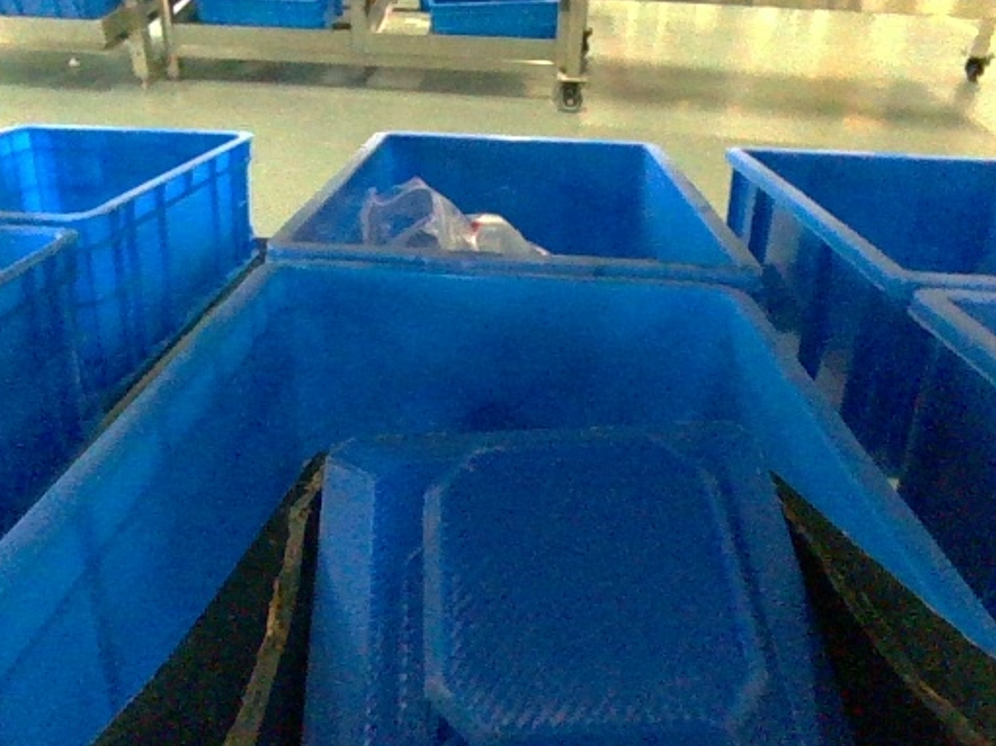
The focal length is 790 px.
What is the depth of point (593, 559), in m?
0.067
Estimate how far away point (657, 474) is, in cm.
7.3
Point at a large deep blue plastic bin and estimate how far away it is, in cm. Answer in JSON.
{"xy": [640, 201], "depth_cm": 92.8}
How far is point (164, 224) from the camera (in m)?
0.765
